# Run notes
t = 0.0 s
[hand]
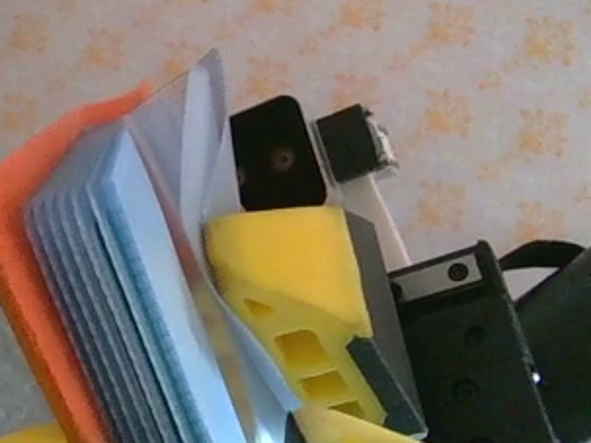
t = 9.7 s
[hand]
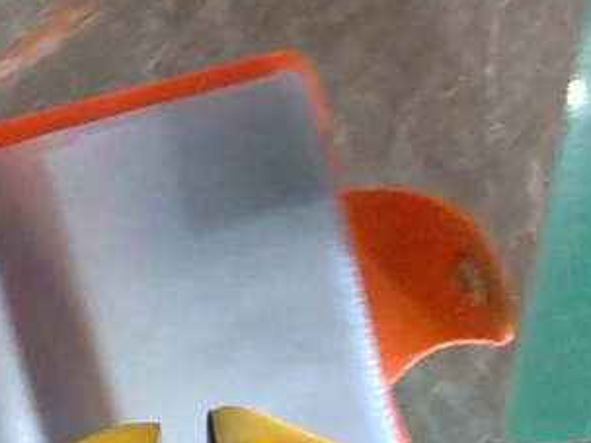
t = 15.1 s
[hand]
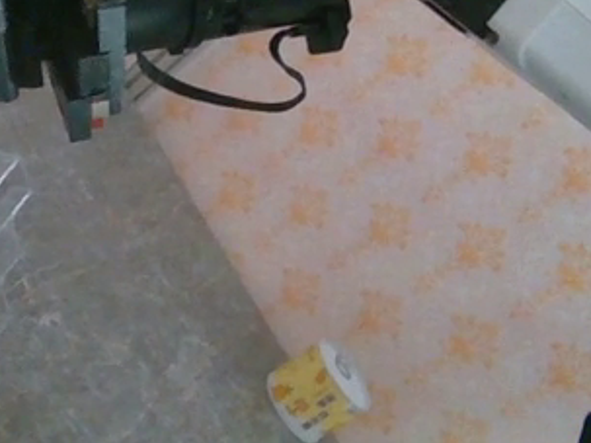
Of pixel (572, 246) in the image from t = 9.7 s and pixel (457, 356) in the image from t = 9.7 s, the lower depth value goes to pixel (572, 246) in the image from t = 9.7 s.
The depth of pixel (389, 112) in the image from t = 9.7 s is 24cm.
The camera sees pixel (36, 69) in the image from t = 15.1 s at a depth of 29cm.
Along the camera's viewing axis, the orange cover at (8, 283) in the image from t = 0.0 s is 8cm out.
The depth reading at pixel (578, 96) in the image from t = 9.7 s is 8cm.
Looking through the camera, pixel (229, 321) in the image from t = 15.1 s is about 74cm away.
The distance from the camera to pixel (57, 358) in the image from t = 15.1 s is 48cm.
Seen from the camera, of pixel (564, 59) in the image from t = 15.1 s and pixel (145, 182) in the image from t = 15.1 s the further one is pixel (145, 182) in the image from t = 15.1 s.
